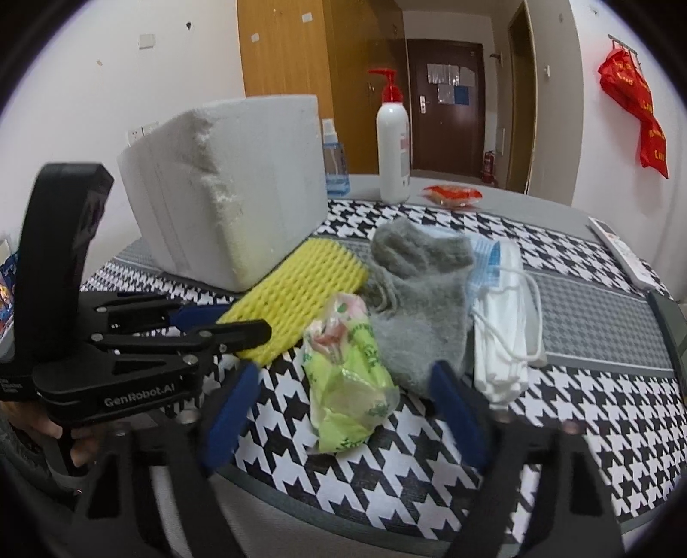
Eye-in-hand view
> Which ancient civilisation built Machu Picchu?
The Inca
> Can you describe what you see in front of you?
I see a table with a black and white houndstooth pattern holding a big white foam block, a yellow foam net, a crumpled green plastic bag, a grey cloth, face masks and bottles, with a black gripper reaching in from the left.
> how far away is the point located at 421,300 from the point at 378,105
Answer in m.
My estimate is 2.277 metres.
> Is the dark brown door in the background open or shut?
The dark brown door is shut.
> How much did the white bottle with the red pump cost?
I can't tell what the bottle cost from the picture.
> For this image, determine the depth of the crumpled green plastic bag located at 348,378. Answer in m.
The depth is 0.104 metres.
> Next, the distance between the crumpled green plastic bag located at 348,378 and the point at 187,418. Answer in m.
approx 0.064 metres
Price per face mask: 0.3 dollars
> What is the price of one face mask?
One face mask costs 0.3 dollars.
